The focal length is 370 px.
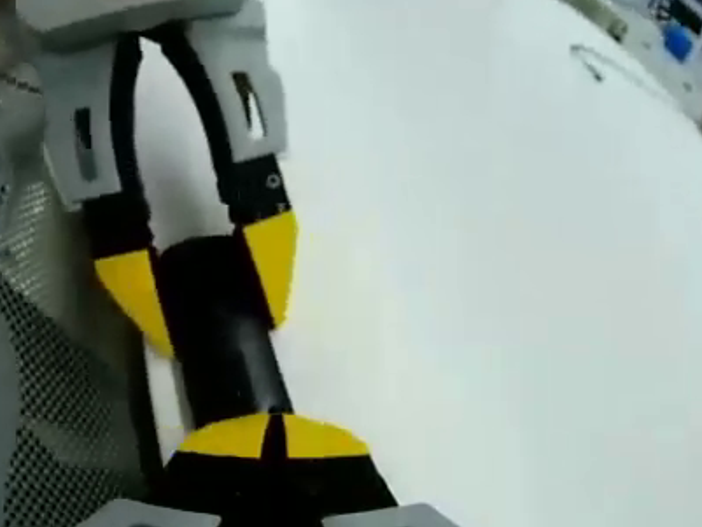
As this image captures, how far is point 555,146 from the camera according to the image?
288mm

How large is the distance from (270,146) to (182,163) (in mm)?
99

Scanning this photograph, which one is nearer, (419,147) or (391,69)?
(419,147)

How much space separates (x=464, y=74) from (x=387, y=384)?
0.298 metres

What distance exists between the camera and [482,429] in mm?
154

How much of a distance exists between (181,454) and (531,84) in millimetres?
438

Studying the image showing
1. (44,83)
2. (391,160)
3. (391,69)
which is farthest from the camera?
(391,69)

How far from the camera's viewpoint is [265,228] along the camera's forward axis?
130 millimetres

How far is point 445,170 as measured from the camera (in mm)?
234

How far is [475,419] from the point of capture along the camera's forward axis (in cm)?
15.6

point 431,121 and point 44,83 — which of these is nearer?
point 44,83

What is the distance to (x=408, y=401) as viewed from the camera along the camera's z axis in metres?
0.154

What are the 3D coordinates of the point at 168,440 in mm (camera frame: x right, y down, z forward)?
(-67, 72, 122)

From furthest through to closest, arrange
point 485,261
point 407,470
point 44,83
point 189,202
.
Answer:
1. point 485,261
2. point 189,202
3. point 407,470
4. point 44,83

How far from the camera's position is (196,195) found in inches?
7.28

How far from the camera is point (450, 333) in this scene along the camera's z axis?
0.575 ft

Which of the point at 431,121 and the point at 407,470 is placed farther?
the point at 431,121

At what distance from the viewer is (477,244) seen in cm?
20.8

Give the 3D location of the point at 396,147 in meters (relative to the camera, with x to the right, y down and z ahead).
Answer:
(0.032, -0.075, 0.235)

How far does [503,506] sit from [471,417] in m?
0.050

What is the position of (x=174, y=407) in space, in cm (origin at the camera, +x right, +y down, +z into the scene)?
(-6.8, 6.0, 13.0)

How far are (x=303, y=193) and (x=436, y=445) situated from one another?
0.144 metres
